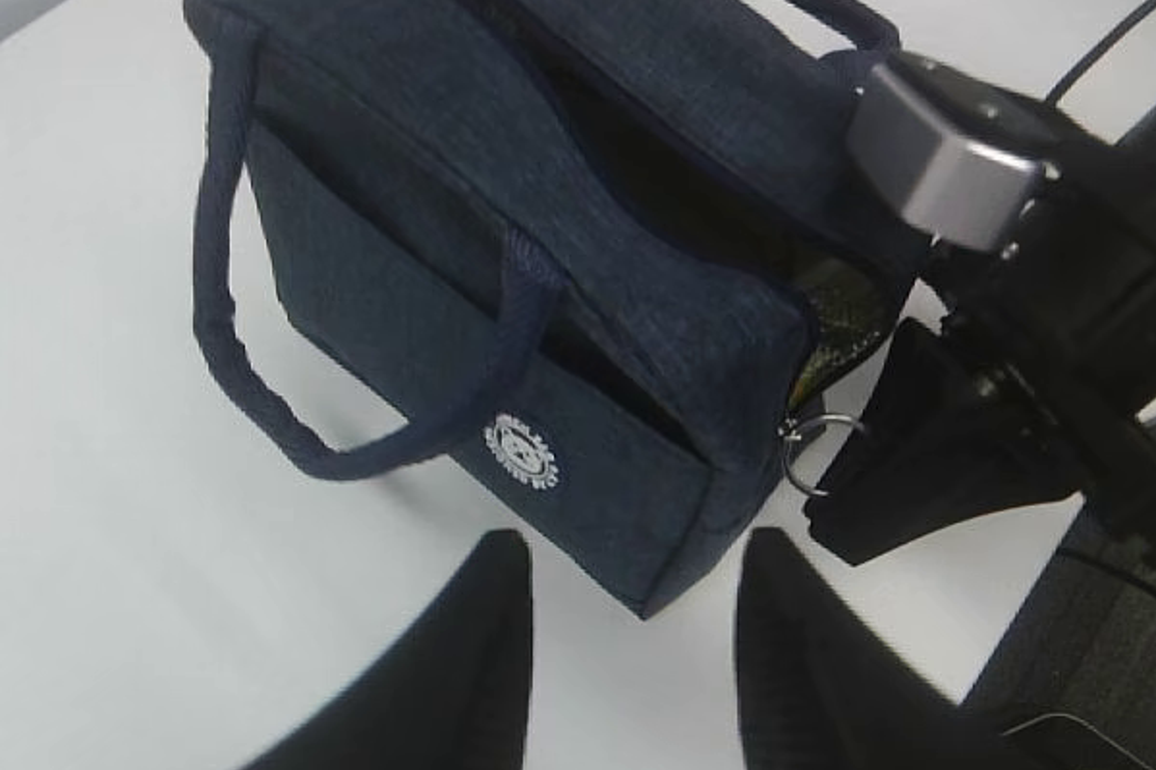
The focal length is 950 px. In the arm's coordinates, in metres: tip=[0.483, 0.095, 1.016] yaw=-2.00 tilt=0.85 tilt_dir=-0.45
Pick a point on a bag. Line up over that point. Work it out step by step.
Bag: pixel (568, 215)
Where the gripper would land: (607, 768)
Offset right in the picture ≈ -0.015 m
Offset up in the picture ≈ 0.114 m
Picture right, in the arm's axes = (cos(yaw), sin(yaw)) = (cos(-2.00), sin(-2.00)) = (-0.416, -0.909)
Picture up, in the arm's axes = (-sin(yaw), cos(yaw)) = (0.909, -0.416)
Move = offset right · picture right + offset up · picture up = -0.015 · (-0.416, -0.909) + 0.114 · (0.909, -0.416) = (0.110, -0.034) m
New position = tip + move = (0.483, 0.095) + (0.110, -0.034) = (0.593, 0.061) m
Length of the move = √(0.110² + (-0.034)²) = 0.115 m
Lined up to begin with (within 0.02 m)? 0.115 ≥ 0.02, so no
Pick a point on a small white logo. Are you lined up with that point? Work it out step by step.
Small white logo: pixel (516, 446)
Where the gripper would land: (607, 768)
Offset right in the picture ≈ -0.031 m
Offset up in the picture ≈ 0.083 m
Picture right, in the arm's axes = (cos(yaw), sin(yaw)) = (cos(-2.00), sin(-2.00)) = (-0.416, -0.909)
Picture up, in the arm's axes = (-sin(yaw), cos(yaw)) = (0.909, -0.416)
Move = offset right · picture right + offset up · picture up = -0.031 · (-0.416, -0.909) + 0.083 · (0.909, -0.416) = (0.088, -0.006) m
New position = tip + move = (0.483, 0.095) + (0.088, -0.006) = (0.571, 0.089) m
Length of the move = √(0.088² + (-0.006)²) = 0.088 m
Lined up (within 0.02 m)? 0.088 ≥ 0.02, so no
